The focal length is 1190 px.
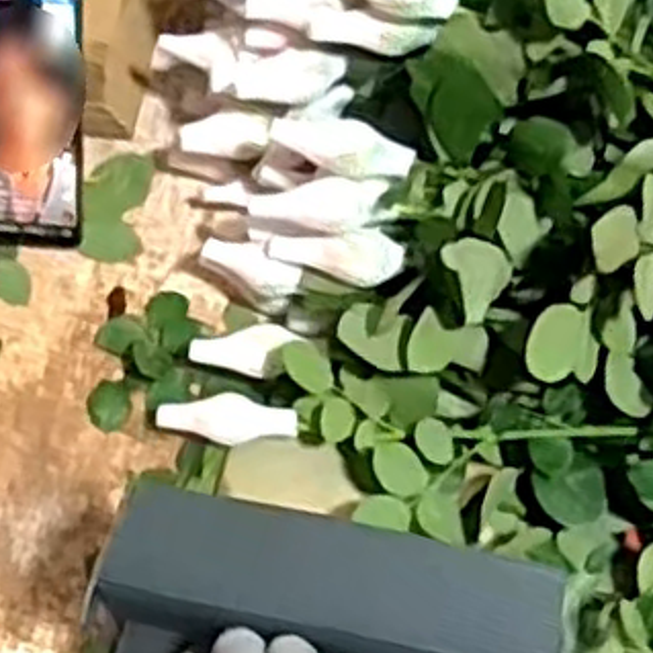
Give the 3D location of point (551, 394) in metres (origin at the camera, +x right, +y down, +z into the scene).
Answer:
(0.135, 0.042, 0.724)

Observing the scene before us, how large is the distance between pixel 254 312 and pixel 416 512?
20.1cm

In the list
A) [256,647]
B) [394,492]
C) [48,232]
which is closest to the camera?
[256,647]

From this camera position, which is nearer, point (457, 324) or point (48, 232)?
point (457, 324)

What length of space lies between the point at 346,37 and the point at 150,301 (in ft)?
0.713

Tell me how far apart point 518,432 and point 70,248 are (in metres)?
0.328

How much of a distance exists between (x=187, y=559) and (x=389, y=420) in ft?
0.647

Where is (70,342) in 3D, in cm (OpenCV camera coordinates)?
(-16.9, 1.1, 78.3)

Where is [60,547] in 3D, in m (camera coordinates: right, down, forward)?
(-0.163, 0.135, 0.716)

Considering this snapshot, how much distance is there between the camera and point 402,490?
0.686 metres

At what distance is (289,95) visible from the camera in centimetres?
75.6

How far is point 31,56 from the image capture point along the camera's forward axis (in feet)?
2.526

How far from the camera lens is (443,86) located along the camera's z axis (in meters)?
0.661

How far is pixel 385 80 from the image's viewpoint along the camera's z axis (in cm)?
72.5

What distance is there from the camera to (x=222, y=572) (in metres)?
0.555

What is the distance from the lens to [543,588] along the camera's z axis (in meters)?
0.573

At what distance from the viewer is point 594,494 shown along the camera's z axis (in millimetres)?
697

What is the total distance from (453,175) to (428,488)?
0.180m

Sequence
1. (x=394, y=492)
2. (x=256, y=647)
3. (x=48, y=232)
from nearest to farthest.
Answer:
1. (x=256, y=647)
2. (x=394, y=492)
3. (x=48, y=232)

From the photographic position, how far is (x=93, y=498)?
0.733m

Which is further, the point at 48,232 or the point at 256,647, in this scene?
the point at 48,232

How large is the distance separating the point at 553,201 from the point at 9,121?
1.168 feet
